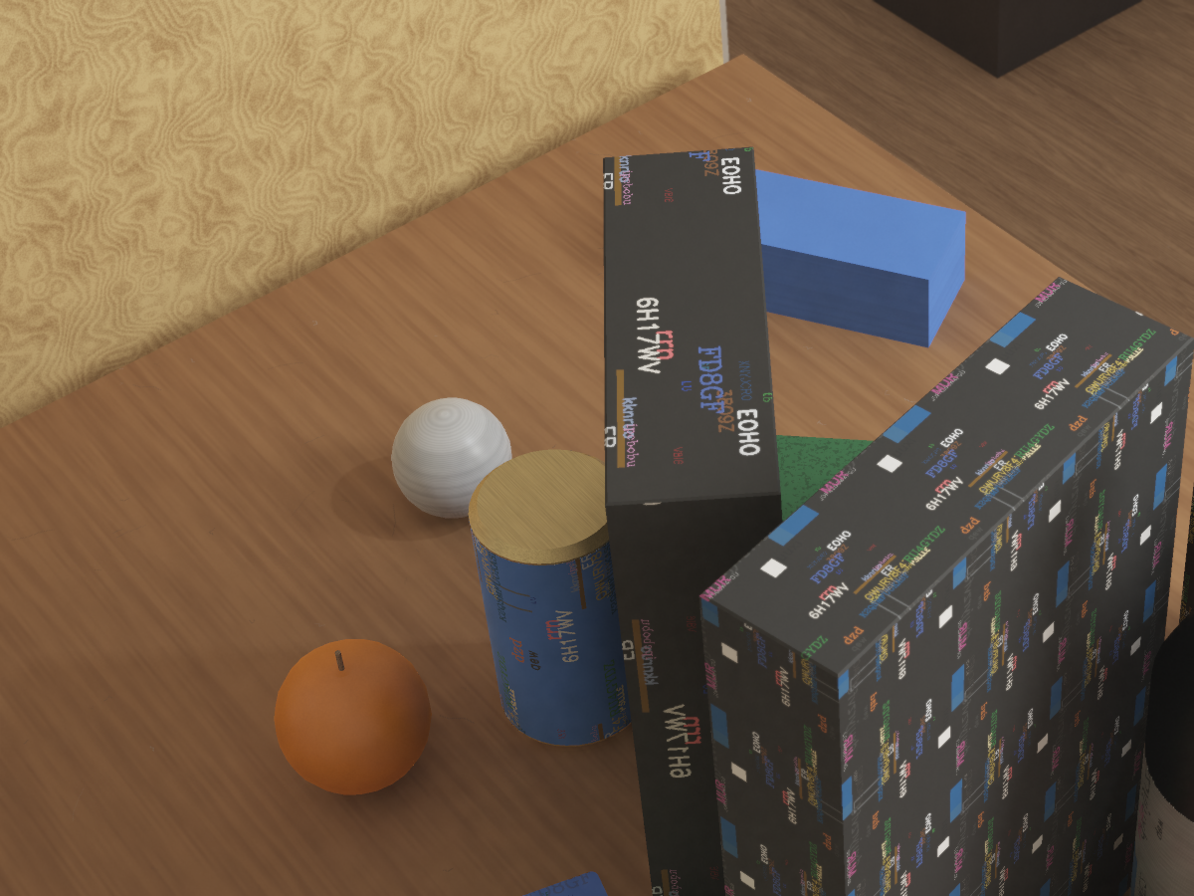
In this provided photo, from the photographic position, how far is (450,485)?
1.150 metres

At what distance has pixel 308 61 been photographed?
51.31 inches

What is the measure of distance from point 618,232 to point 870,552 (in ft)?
0.659

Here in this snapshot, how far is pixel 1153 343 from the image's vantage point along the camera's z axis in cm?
80.5

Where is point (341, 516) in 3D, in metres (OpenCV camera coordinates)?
(-0.122, 0.033, 1.195)

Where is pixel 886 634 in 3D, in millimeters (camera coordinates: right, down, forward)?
(84, 54, 727)

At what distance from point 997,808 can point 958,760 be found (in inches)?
2.10

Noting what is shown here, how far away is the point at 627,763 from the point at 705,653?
1.043 ft

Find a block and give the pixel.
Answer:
(859, 258)

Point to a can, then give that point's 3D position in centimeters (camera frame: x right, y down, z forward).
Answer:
(551,596), at (-1.8, 6.0, 100.8)

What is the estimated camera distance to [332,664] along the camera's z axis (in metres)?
1.043

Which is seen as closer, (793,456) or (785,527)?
(785,527)

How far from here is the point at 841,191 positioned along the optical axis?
4.168 ft

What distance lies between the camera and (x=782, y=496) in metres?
1.141

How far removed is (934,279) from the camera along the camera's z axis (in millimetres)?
1225

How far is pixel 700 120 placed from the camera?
1400mm

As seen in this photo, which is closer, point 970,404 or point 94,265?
point 970,404

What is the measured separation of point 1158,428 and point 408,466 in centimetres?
43.5

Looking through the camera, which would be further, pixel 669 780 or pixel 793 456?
pixel 793 456
